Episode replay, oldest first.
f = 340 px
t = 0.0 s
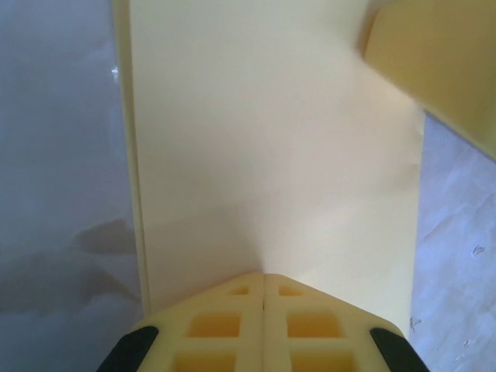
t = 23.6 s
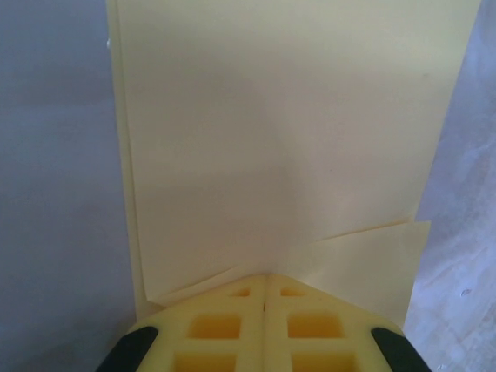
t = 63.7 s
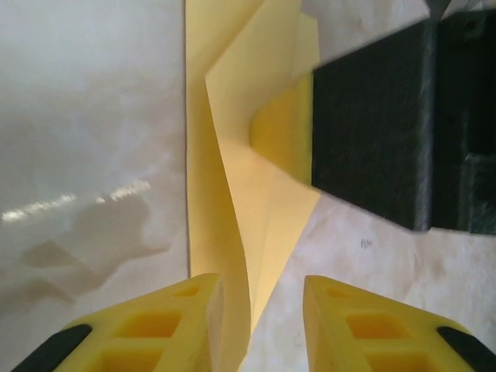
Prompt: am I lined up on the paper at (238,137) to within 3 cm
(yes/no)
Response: yes

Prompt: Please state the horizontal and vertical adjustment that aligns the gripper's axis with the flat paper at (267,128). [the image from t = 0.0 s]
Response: 0.1 cm to the right, then 4.4 cm up

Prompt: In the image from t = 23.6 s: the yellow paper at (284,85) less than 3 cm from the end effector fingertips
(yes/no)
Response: no

